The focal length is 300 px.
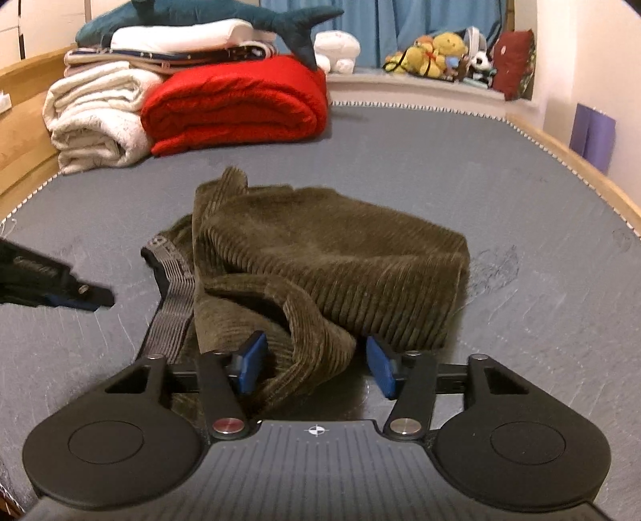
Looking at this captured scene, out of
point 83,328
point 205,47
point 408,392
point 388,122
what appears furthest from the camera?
point 388,122

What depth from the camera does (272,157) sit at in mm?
776

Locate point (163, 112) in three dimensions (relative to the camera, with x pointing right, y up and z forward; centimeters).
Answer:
(-50.2, 51.1, 77.2)

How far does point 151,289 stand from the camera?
1.340 ft

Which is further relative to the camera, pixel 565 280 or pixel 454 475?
pixel 565 280

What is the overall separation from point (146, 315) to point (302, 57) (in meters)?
0.936

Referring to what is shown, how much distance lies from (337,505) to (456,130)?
1194mm

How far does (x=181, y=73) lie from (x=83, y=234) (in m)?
0.627

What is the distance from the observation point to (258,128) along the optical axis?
836 mm

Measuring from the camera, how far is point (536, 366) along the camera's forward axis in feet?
0.887

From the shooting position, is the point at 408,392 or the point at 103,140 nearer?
the point at 408,392

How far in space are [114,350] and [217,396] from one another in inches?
14.22

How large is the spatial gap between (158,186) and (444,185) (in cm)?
72.2

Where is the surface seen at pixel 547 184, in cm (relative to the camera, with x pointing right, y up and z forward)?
(63.9, 23.7, 62.7)

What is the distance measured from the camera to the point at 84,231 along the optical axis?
56.5 centimetres

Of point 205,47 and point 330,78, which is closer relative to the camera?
point 205,47

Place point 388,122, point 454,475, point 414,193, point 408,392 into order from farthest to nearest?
point 388,122 > point 414,193 > point 408,392 > point 454,475

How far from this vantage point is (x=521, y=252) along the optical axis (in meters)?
0.427

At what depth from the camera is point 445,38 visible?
107.9 centimetres

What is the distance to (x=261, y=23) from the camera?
2.487 ft

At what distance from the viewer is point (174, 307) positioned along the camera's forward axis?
0.331m

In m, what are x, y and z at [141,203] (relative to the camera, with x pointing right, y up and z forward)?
(-0.444, 0.166, 0.639)

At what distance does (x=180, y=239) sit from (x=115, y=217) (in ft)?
1.121
